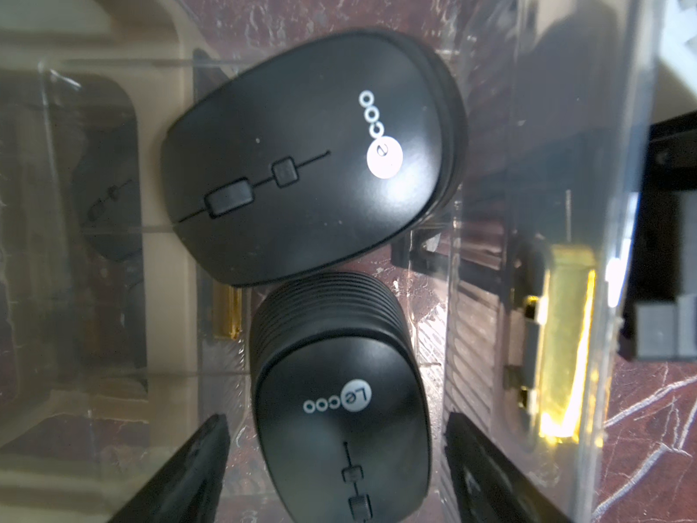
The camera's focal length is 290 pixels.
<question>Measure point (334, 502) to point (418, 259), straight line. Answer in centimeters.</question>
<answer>~13.7 cm</answer>
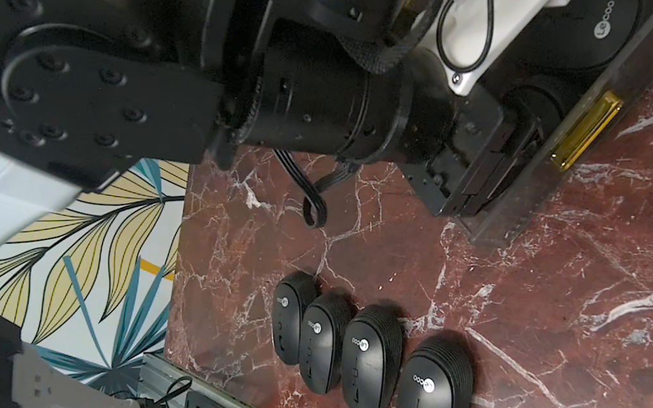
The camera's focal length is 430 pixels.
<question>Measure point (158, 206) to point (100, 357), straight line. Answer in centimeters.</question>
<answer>~26.4 cm</answer>
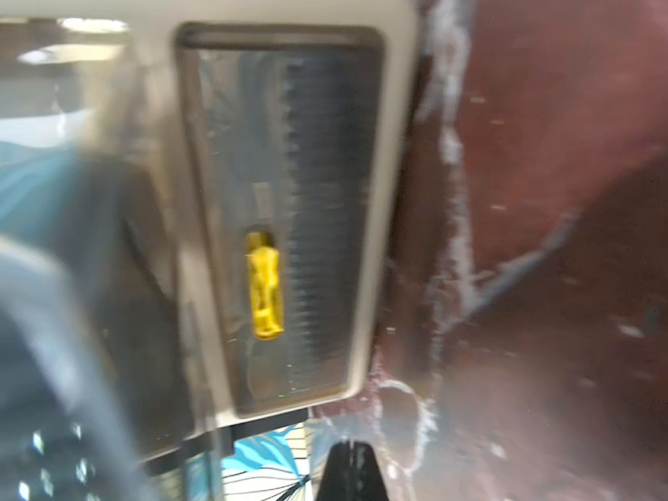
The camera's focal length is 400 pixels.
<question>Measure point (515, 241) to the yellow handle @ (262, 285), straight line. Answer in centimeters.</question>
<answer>~10.4 cm</answer>
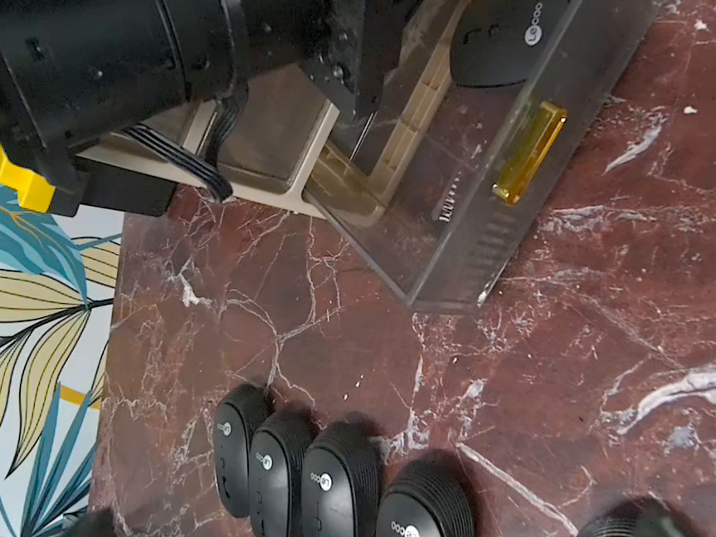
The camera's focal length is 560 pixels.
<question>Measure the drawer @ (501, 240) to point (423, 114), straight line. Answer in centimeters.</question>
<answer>~12.4 cm</answer>
